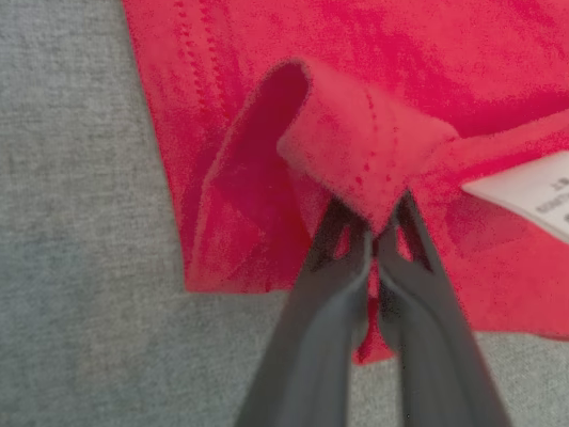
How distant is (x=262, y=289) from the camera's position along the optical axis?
0.436ft

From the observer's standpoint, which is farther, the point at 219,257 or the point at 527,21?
the point at 527,21

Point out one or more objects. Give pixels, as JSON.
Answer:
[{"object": "care label", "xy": [565, 199]}]

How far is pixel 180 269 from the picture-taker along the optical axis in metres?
0.127

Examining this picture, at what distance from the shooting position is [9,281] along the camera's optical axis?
116 millimetres

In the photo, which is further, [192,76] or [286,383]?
[192,76]

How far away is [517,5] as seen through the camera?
151mm

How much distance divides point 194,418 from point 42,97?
8.1cm

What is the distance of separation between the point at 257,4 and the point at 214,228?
2.16 inches

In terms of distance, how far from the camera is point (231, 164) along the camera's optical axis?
0.390 ft

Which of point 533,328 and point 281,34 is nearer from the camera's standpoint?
point 281,34

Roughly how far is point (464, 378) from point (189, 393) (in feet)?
0.273

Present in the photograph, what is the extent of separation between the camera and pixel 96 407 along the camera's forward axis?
124mm

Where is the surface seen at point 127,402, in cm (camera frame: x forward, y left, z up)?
(12.6, 3.5, -4.2)

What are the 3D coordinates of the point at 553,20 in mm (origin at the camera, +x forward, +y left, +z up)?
(155, -88, 63)

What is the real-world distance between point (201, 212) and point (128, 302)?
0.026 meters

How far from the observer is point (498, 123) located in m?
0.151

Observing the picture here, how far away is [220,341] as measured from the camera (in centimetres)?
13.2
